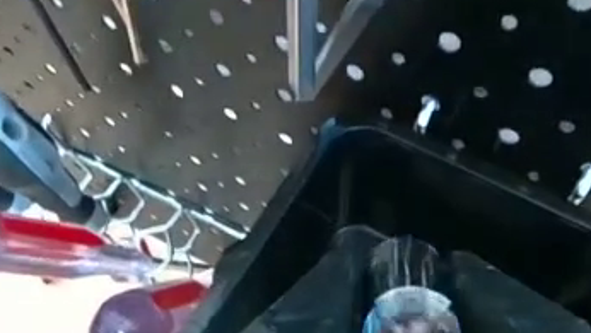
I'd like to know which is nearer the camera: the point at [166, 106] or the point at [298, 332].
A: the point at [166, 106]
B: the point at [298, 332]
B
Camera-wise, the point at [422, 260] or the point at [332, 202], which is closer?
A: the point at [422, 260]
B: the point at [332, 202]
A
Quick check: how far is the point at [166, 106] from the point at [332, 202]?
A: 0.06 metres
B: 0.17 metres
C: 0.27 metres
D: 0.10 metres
D
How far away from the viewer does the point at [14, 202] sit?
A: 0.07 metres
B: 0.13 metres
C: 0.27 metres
C
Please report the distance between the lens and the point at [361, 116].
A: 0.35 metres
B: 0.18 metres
B
